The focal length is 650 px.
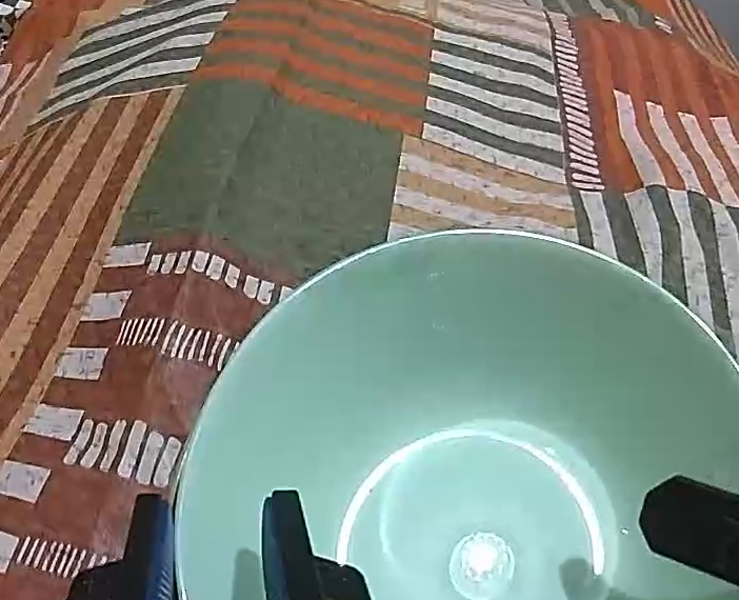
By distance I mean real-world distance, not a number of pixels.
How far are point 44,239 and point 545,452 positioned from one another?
0.683 feet

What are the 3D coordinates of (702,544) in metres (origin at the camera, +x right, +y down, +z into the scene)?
(0.076, 0.050, 0.122)

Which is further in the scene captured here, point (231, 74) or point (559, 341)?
point (231, 74)

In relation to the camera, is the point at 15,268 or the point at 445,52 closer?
the point at 15,268

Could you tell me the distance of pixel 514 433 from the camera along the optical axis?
0.581 feet

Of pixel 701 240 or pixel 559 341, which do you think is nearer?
pixel 559 341

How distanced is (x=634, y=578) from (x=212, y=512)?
11.4cm

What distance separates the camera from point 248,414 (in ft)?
0.451

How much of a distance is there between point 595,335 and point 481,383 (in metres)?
0.035

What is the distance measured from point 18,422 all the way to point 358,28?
272mm

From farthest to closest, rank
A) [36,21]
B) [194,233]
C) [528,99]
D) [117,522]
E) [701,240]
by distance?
[36,21] → [528,99] → [701,240] → [194,233] → [117,522]

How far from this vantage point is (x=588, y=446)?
0.173 meters

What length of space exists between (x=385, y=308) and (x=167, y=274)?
9.2cm

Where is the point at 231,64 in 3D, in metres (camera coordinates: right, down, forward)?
(-0.063, -0.116, 0.297)

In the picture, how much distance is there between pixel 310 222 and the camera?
247 millimetres

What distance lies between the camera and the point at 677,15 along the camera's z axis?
2.221 ft

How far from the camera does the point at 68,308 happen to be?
0.712ft

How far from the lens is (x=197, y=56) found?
0.307 m

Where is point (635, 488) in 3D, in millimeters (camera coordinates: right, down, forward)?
(76, 50, 165)

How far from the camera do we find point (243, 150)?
10.18 inches

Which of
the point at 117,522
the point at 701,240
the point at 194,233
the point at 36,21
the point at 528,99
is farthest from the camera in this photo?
the point at 36,21

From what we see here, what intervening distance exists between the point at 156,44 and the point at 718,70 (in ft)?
1.290

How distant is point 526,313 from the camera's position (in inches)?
6.86
